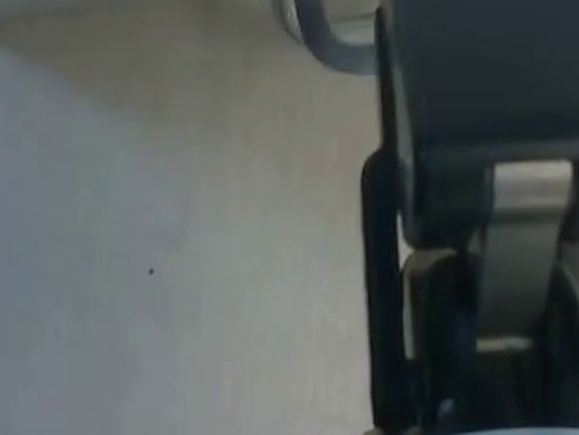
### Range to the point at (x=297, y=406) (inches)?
21.5in

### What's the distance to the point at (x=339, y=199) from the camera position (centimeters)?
52.9cm

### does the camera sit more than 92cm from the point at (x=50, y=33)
no

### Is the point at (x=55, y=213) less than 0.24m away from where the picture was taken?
no

